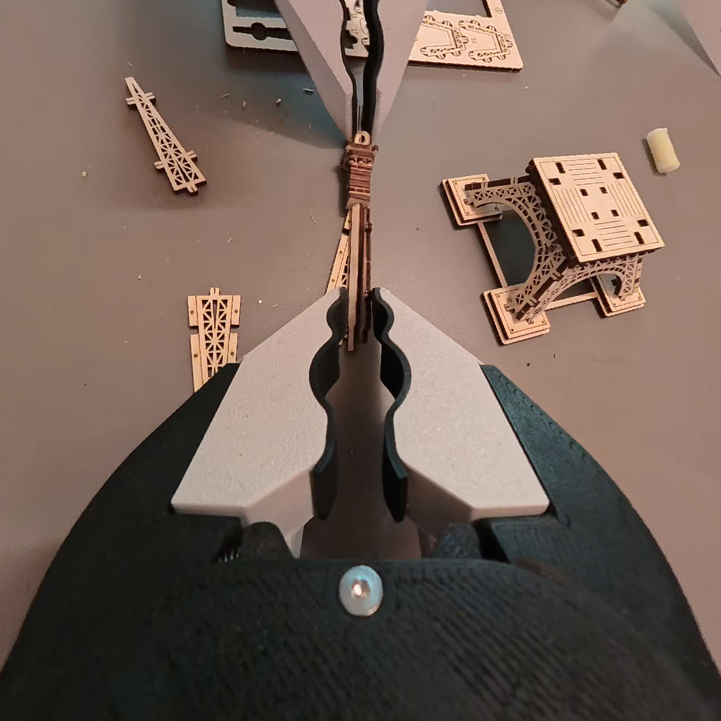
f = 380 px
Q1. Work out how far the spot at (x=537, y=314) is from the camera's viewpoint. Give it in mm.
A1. I'd estimate 164 millimetres.

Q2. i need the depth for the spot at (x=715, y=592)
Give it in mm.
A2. The spot at (x=715, y=592) sits about 166 millimetres away.

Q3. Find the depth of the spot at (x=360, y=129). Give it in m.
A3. Around 0.168 metres.

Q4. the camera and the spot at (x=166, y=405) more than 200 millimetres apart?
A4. Nope.

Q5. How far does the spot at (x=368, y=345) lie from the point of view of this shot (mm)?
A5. I'd estimate 156 millimetres.

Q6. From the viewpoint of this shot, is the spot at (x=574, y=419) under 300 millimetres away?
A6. Yep.

